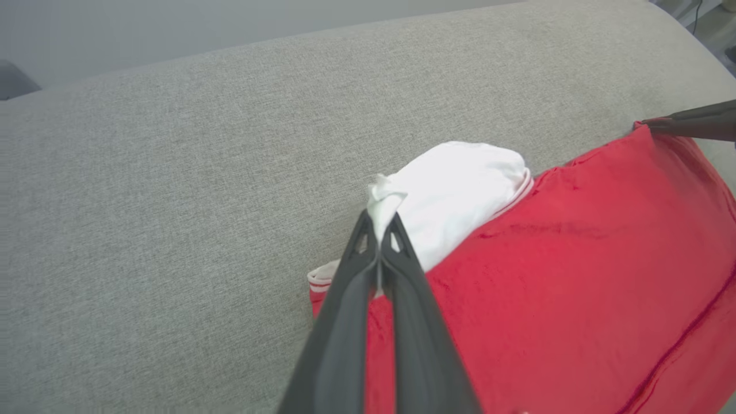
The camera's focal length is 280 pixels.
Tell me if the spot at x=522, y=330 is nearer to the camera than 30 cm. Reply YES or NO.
YES
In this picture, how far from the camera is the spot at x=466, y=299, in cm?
19.3
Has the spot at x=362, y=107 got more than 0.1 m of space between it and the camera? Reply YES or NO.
YES
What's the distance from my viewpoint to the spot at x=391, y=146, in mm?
232
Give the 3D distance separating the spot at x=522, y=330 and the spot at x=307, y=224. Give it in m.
0.168
